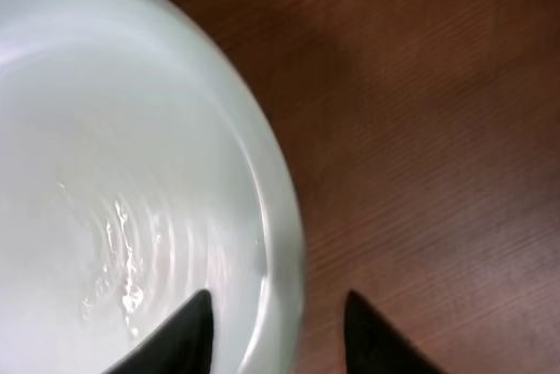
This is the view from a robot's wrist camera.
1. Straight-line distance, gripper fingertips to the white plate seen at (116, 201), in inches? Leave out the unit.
3.3
